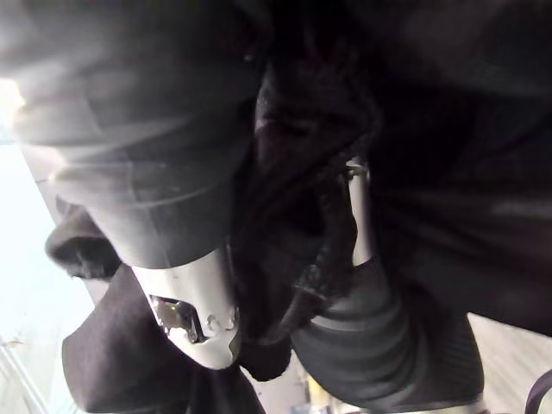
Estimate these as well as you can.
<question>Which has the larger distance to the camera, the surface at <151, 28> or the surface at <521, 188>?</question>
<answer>surface at <521, 188></answer>
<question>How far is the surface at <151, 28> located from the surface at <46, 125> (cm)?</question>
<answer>2.2</answer>
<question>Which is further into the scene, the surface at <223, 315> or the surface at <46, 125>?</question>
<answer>surface at <223, 315></answer>
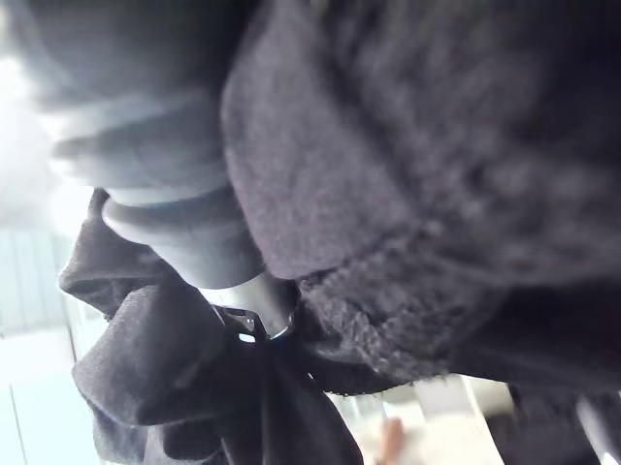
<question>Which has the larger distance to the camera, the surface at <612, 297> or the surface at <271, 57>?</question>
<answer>surface at <612, 297></answer>
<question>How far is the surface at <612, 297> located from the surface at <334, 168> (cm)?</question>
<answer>8.4</answer>
